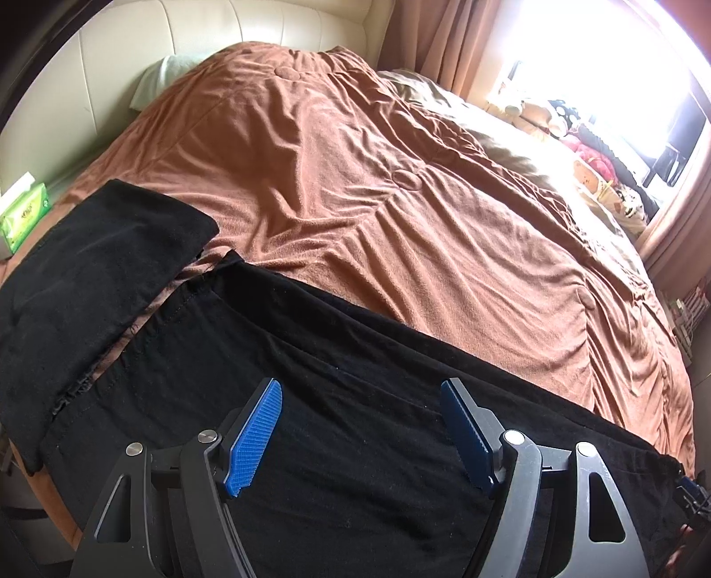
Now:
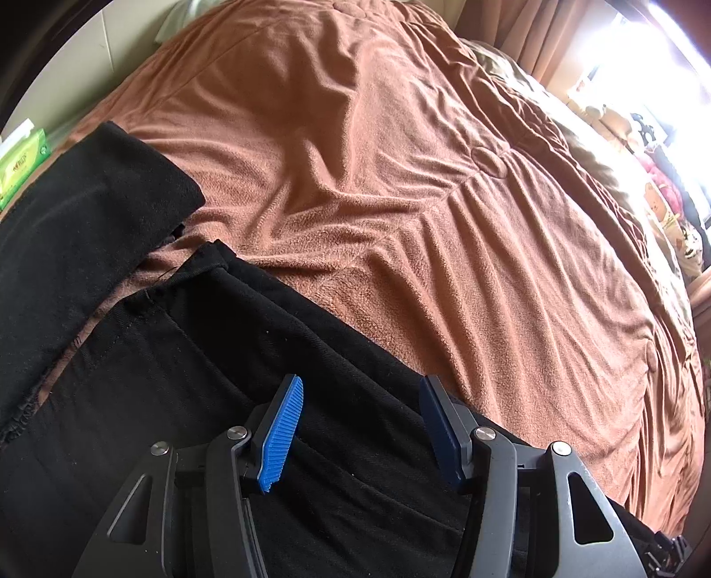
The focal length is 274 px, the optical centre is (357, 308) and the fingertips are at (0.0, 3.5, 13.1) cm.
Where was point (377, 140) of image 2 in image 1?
[320, 180]
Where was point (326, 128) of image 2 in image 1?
[283, 177]
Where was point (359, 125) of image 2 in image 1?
[305, 171]
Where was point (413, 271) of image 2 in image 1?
[355, 259]
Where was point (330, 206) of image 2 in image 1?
[296, 228]
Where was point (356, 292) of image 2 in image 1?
[320, 275]
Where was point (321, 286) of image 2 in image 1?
[298, 275]
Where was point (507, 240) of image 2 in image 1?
[422, 232]
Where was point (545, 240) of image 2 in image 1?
[457, 227]
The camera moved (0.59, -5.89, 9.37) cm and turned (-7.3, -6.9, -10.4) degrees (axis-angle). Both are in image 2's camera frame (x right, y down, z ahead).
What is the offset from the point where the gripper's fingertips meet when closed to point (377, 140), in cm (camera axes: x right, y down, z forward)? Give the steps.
Same point in image 1: (320, 180)
Lens distortion: too large to triangulate
Depth ~ 24.2 cm
Right of the camera ~ 2.1 cm
Down from the camera ~ -17.2 cm
Offset = (right, down, depth) - fingertips = (2.1, -17.2, 24.2) - (0.0, 3.5, 13.1) = (2.1, -20.7, 11.1) cm
Between the fingers? no
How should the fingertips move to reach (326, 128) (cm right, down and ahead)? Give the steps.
Same point in image 1: (283, 177)
Lens distortion: too large to triangulate
Depth ~ 21.4 cm
Right of the camera ~ -2.9 cm
Down from the camera ~ -16.7 cm
Offset = (right, down, depth) - fingertips = (-2.9, -16.7, 21.4) - (0.0, 3.5, 13.1) = (-2.9, -20.2, 8.3) cm
Between the fingers? no
